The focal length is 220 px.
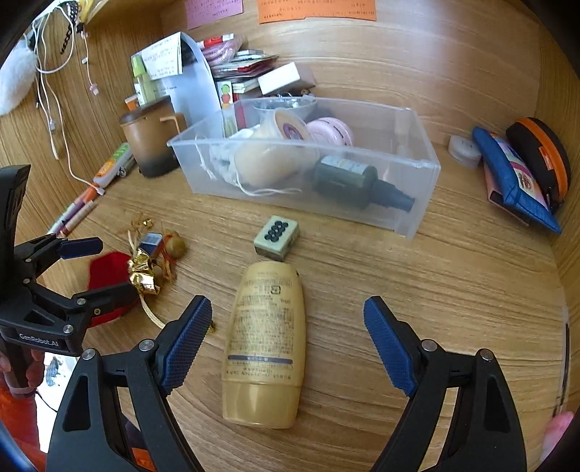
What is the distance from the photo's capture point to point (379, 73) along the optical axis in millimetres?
273

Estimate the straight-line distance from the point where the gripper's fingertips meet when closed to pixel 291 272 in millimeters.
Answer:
23

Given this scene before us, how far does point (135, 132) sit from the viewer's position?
0.24 meters

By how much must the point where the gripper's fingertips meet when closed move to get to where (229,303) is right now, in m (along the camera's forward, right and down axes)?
(0.029, -0.043, 0.009)

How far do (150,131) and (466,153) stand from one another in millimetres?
480

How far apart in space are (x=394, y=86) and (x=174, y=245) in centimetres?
39.9

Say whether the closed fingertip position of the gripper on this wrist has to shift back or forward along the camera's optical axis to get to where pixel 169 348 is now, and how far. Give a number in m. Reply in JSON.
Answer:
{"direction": "back", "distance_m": 0.063}

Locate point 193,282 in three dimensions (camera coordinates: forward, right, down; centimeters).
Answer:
(17.2, -7.7, 3.4)

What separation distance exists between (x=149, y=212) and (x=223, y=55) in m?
0.28

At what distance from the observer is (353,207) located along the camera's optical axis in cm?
18.7

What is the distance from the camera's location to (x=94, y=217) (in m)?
0.26

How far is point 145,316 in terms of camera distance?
0.15m

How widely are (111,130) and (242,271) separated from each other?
43.6cm

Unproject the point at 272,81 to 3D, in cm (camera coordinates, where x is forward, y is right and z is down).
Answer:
(29.4, -2.3, -25.6)

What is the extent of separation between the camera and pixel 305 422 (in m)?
0.10

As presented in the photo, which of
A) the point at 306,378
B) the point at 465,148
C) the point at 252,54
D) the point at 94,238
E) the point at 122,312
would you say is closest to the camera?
the point at 306,378

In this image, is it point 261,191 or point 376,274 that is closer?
point 376,274

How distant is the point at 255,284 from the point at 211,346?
5.5cm

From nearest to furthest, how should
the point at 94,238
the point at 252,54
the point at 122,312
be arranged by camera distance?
the point at 122,312
the point at 94,238
the point at 252,54

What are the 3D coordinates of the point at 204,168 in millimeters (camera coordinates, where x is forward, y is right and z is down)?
(216, -86, -77)

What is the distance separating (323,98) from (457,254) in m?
0.25

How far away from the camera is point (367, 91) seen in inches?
12.11

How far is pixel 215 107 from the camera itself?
0.31 meters

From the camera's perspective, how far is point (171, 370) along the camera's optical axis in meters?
0.06

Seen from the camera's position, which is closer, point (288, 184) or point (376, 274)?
point (376, 274)

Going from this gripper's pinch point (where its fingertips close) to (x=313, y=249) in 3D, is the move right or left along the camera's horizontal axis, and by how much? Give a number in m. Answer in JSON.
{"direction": "right", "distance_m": 0.022}

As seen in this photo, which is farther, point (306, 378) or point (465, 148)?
point (465, 148)
